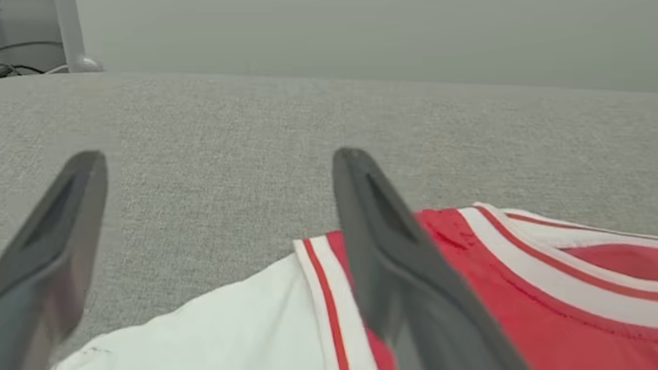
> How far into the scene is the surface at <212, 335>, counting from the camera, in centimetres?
22.8 cm
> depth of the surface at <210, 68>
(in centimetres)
68.5 cm
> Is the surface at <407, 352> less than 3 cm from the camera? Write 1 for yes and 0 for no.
0
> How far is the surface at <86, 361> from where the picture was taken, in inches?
8.4 in
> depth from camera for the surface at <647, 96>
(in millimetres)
437 mm
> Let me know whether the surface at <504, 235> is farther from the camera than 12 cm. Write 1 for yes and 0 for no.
1
